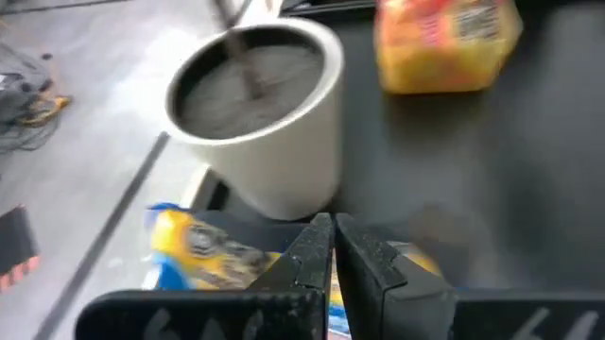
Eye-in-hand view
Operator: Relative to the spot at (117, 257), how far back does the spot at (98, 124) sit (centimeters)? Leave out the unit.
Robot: 60
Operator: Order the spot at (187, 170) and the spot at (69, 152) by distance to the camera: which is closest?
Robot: spot at (187, 170)
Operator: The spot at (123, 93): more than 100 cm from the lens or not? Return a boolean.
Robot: True
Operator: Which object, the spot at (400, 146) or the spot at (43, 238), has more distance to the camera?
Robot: spot at (43, 238)
